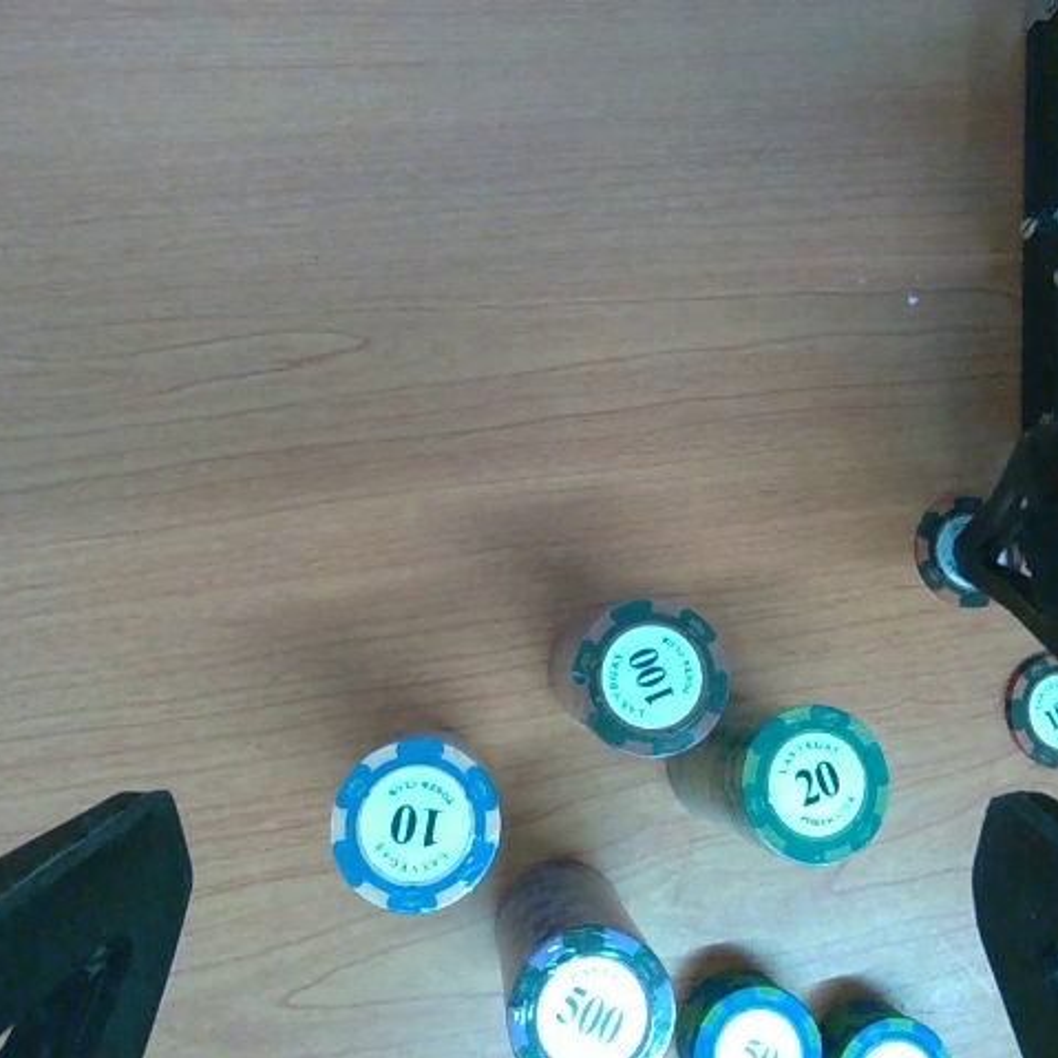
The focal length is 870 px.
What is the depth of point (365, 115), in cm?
30.3
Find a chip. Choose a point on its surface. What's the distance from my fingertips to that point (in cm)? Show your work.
Where the fingertips would meet: pixel (581, 845), depth ≈ 9.5 cm
Chip: pixel (414, 829), depth ≈ 20.2 cm
Forward = object depth - fingertip depth = 20.2 - 9.5 = 10.7 cm
Right of the fingertips ≈ -3.8 cm
Down from the fingertips ≈ 3.5 cm
Straight-line distance = sqrt(forward^2 + right^2 + down^2) = sqrt(10.7^2 + (-3.8)^2 + 3.5^2) = 11.9 cm
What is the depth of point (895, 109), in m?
0.33
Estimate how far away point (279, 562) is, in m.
0.28
